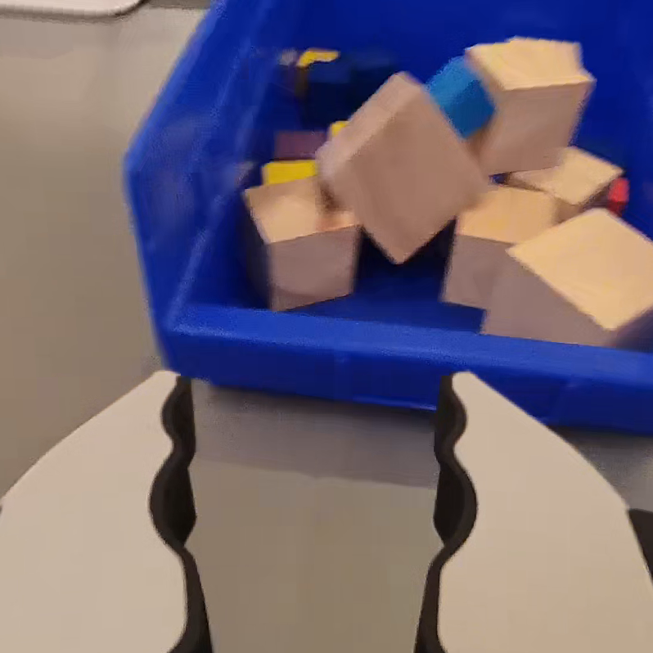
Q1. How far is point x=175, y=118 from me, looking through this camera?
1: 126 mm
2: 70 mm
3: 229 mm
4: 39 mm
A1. 3

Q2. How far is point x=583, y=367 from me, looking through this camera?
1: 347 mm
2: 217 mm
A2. 2

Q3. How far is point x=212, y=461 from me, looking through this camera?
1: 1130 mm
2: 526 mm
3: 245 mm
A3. 3

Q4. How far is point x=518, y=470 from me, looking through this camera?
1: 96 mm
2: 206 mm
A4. 1

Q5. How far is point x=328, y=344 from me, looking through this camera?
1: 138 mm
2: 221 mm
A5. 2

